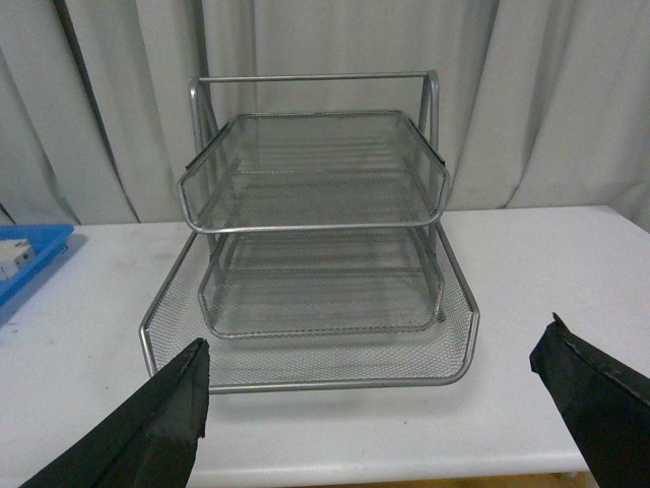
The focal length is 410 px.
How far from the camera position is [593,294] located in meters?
0.534

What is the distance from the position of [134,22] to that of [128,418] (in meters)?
0.640

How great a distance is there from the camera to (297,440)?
14.35 inches

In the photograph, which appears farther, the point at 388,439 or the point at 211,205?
the point at 211,205

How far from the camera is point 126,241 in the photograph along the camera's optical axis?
69.0 cm

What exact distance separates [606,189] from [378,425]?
633mm

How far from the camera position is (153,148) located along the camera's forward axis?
0.652m

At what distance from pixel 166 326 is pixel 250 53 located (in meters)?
0.445

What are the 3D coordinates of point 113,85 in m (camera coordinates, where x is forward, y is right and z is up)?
(0.597, -0.316, 0.243)

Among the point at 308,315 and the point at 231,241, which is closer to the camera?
the point at 308,315

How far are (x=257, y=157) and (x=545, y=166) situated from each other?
49.2 centimetres

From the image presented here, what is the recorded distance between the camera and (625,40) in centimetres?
57.3

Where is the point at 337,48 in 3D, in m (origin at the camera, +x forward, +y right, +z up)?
(0.598, 0.018, 0.298)

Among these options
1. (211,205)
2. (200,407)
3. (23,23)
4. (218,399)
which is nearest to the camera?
(200,407)

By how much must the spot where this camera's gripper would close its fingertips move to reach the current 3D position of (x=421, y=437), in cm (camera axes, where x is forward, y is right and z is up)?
(26.4, 7.9, -14.8)

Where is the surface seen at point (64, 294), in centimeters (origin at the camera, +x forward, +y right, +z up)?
(56.6, -36.9, -6.4)

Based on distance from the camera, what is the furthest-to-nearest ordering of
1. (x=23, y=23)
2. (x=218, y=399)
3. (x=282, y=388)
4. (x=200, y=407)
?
(x=23, y=23)
(x=218, y=399)
(x=282, y=388)
(x=200, y=407)

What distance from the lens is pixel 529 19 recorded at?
56.8 centimetres

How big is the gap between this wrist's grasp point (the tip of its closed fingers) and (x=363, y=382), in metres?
0.215

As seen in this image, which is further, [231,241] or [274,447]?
[231,241]

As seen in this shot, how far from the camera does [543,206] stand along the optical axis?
0.742m

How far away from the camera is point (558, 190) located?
2.358ft

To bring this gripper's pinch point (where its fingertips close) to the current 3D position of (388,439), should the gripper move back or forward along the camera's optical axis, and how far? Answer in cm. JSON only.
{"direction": "forward", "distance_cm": 26.3}

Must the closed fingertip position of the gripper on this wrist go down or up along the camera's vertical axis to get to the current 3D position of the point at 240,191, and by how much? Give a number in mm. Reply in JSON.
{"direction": "up", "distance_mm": 114}

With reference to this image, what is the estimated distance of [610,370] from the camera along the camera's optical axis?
79mm

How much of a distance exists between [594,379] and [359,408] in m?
0.338

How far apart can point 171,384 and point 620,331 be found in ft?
1.805
